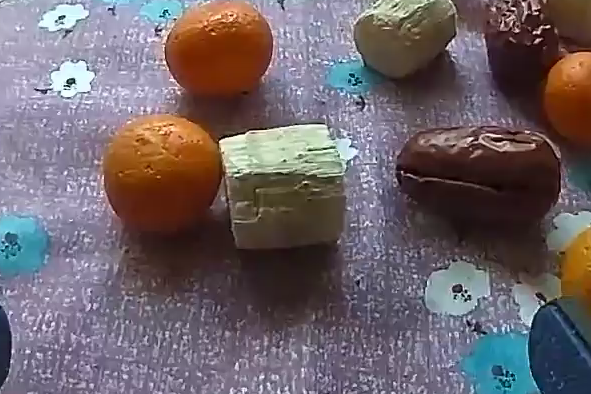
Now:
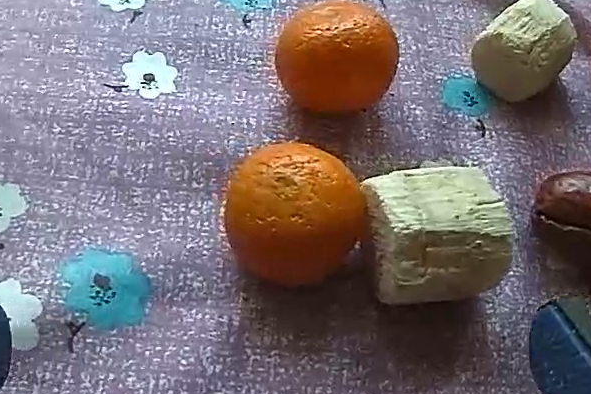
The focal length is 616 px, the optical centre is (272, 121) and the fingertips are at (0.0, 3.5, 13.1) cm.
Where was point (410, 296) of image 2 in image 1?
[257, 239]
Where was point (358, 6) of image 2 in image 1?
[231, 5]
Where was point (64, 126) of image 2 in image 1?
out of view
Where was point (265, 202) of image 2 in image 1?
[125, 159]
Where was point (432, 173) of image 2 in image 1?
[277, 131]
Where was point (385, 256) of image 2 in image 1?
[229, 202]
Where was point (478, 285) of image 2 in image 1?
[323, 229]
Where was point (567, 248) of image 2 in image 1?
[432, 201]
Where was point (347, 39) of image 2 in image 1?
[214, 28]
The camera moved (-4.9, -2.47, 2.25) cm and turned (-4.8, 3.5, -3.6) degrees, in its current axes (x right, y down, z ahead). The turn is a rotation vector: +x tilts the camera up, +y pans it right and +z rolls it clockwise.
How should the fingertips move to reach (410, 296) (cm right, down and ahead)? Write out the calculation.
Same point in image 1: (257, 239)
Lens distortion: small
With the camera's turn undone = (257, 239) rotated by (4.8, -3.5, 3.6) degrees = (214, 184)
Shift in x = 214 - 410 = -196 px
Pixels from centre = 214 - 272 = -58 px
Depth = (focal length * move right - pixels from centre * move ahead) / shift = (616 * (-4.9) - (-58) * 2.25) / (-196) = (-3018.4 - (-130.5)) / (-196) = -2887.9 / (-196) = 14.7 cm
Right of the camera ~ 3.5 cm
Down from the camera ~ 4.4 cm
From the fingertips = (right, down, depth) - fingertips = (3.5, 4.4, 14.7) - (0.0, 3.5, 13.1) = (3.5, 0.9, 1.6) cm
Between the fingers? maybe
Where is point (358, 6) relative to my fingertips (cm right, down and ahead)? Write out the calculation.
Same point in image 1: (231, 5)
Lens distortion: small
With the camera's turn undone = (231, 5) rotated by (4.8, -3.5, 3.6) degrees = (201, -54)
Shift in x = 201 - 358 = -157 px
Pixels from centre = 201 - 272 = -71 px
Depth = (focal length * move right - pixels from centre * move ahead) / shift = (616 * (-4.9) - (-71) * 2.25) / (-157) = (-3018.4 - (-159.75)) / (-157) = -2858.65 / (-157) = 18.2 cm
Right of the camera = (x - centre x) * depth / focal length = (358 - 272) * 18.2 / 616 = 2.5 cm
Down from the camera = (y - centre y) * depth / focal length = (6 - 121) * 18.2 / 616 = -3.4 cm
From the fingertips = (right, down, depth) - fingertips = (2.5, -3.4, 18.2) - (0.0, 3.5, 13.1) = (2.5, -6.9, 5.1) cm
Between the fingers? no
